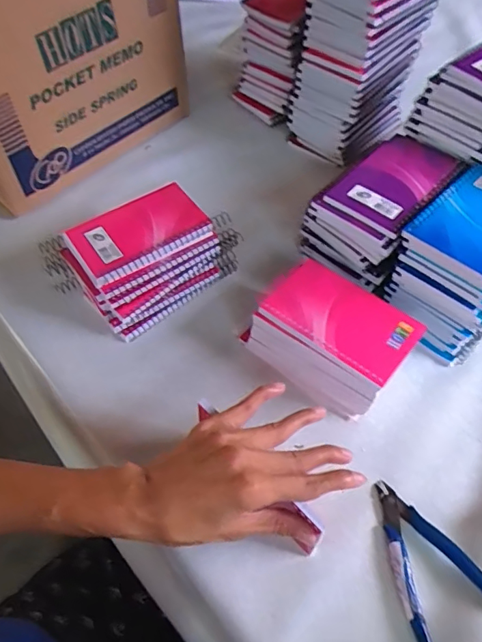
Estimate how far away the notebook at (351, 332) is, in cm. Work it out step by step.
Endpoints: (277, 280), (403, 361)
Physical span ≈ 13.7 cm
Apparent span = √((403 − 277)² + (361 − 280)²) = 150 px
Focal length ≈ 500 px
Distance = focal length × physical span ÷ apparent span = 500 × 13.7 ÷ 150 = 45.7 cm
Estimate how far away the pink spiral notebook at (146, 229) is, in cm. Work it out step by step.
Endpoints: (79, 262), (195, 203)
Physical span ≈ 13.3 cm
Apparent span = √((195 − 79)² + (262 − 203)²) = 130 px
Distance = focal length × physical span ÷ apparent span = 500 × 13.3 ÷ 130 = 51.2 cm
